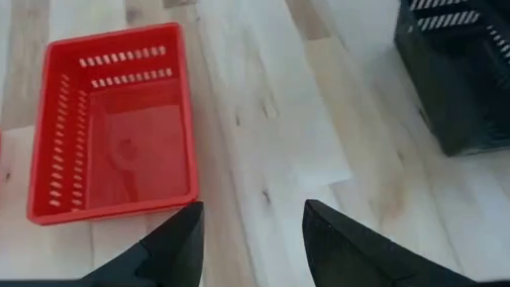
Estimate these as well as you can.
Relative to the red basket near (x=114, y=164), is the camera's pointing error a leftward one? no
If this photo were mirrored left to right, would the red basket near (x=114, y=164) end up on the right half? yes
